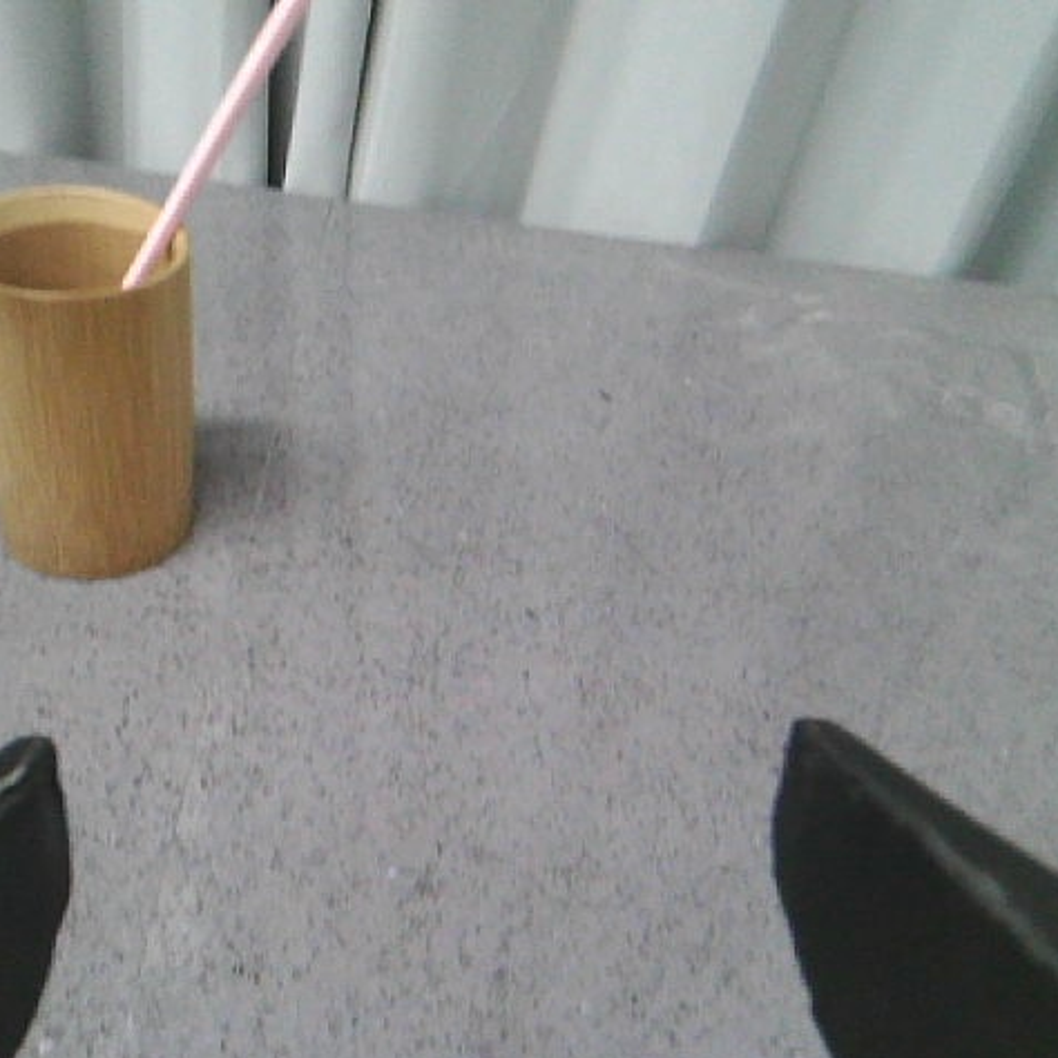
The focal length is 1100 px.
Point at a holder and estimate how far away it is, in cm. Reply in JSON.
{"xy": [74, 387], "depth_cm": 37.4}
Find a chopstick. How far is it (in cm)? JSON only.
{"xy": [219, 132], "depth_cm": 38.4}
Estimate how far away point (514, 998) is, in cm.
32.9
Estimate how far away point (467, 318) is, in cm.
62.9
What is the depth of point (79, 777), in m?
0.369
